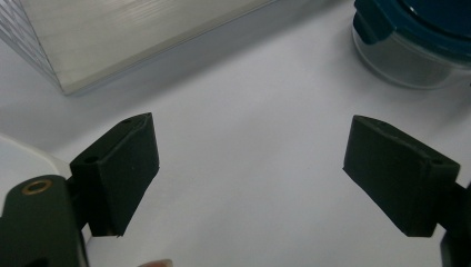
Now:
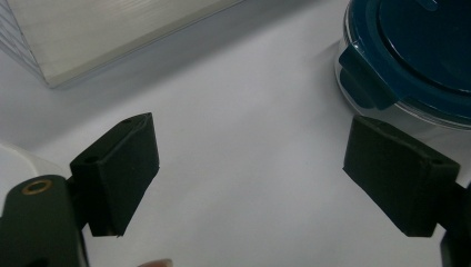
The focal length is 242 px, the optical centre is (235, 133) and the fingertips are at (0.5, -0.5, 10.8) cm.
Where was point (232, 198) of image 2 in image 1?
[235, 200]
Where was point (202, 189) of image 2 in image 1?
[205, 191]
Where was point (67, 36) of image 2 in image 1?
[82, 46]
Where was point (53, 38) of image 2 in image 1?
[69, 48]
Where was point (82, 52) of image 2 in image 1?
[96, 61]
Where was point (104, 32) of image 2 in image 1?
[118, 43]
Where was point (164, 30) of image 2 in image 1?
[175, 40]
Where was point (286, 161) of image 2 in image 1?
[290, 162]
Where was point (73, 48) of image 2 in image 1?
[88, 57]
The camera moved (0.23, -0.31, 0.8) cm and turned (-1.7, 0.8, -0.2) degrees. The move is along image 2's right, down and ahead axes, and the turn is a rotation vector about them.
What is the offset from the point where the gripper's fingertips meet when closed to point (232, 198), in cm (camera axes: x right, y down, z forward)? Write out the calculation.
Match in image 1: (235, 200)
Lens distortion: small
Without the rotation = (235, 200) rotated by (1.7, -0.8, 0.2) degrees = (231, 192)
Disparity in y = 192 - 198 = -6 px, too small to triangulate
Depth: about 18.6 cm
Right of the camera = (x - centre x) * depth / focal length = (232 - 235) * 18.6 / 242 = -0.2 cm
Down from the camera = (y - centre y) * depth / focal length = (198 - 133) * 18.6 / 242 = 5.0 cm
Offset = (right, down, depth) - fingertips = (-0.2, 5.0, 18.6) - (0.5, -0.5, 10.8) = (-0.7, 5.5, 7.8) cm
Would the fingertips close on that exact spot? no
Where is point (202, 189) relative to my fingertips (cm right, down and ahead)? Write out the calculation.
Match in image 1: (205, 191)
Lens distortion: small
Without the rotation = (205, 191) rotated by (1.7, -0.8, 0.2) degrees = (202, 183)
Disparity in y = 183 - 189 = -6 px, too small to triangulate
Depth: about 18.7 cm
Right of the camera = (x - centre x) * depth / focal length = (202 - 235) * 18.7 / 242 = -2.6 cm
Down from the camera = (y - centre y) * depth / focal length = (189 - 133) * 18.7 / 242 = 4.3 cm
Offset = (right, down, depth) - fingertips = (-2.6, 4.3, 18.7) - (0.5, -0.5, 10.8) = (-3.1, 4.8, 7.9) cm
Would the fingertips close on that exact spot? no
